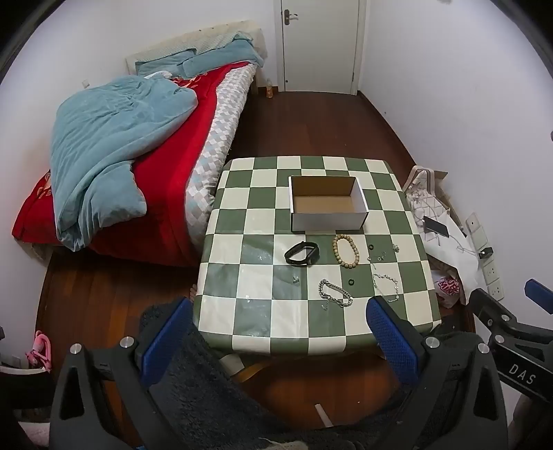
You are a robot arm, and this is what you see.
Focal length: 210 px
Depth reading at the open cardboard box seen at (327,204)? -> About 22 in.
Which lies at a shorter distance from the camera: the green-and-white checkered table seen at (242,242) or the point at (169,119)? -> The green-and-white checkered table seen at (242,242).
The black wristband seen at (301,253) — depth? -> About 19 in.
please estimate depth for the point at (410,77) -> About 38 in.
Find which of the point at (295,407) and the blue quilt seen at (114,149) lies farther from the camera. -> The point at (295,407).
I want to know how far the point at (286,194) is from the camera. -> About 23 in.
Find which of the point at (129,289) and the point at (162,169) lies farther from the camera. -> The point at (129,289).
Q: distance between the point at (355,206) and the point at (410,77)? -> About 53 in.
